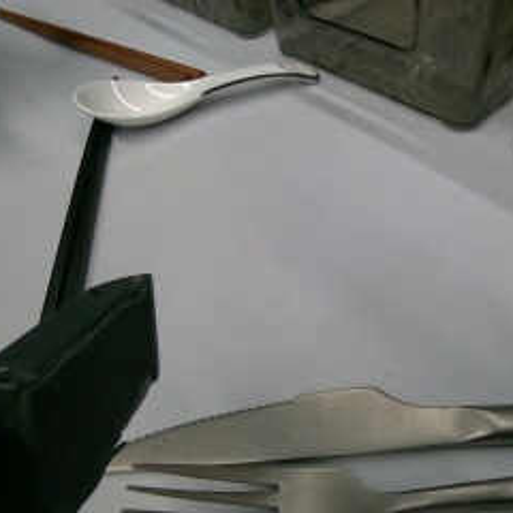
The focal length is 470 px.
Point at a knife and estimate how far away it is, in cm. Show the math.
Location: (338, 422)
Endpoints: (367, 387), (371, 451)
Apparent size = sqrt((371 - 367)^2 + (451 - 387)^2) = 64 px
Real size: about 1.9 cm
Depth = focal length * real size / apparent size = 470 * 1.9 / 64 = 14.0 cm
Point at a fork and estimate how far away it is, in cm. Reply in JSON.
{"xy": [311, 490], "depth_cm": 13.0}
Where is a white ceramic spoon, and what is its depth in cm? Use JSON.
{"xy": [127, 101], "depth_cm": 25.9}
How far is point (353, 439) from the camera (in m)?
0.138
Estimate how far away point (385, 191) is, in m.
0.208
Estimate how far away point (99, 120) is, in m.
0.264
